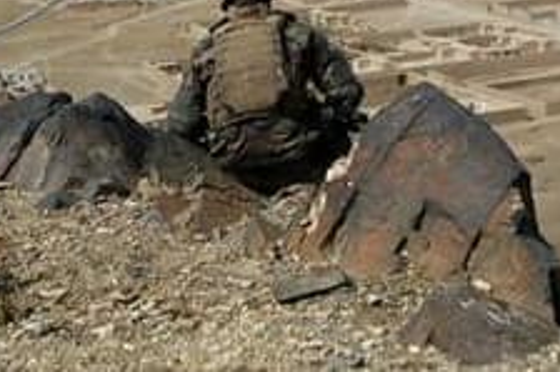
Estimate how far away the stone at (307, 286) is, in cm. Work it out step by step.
Edge pixels: (272, 294), (347, 275)
Physical size: about 32.8 cm
Size in pixels = sqrt((347 - 272)^2 + (294 - 275)^2) = 77 px
Focal length: about 1570 px
Depth = focal length * physical size / size in pixels = 1570 * 32.8 / 77 = 668.8 cm
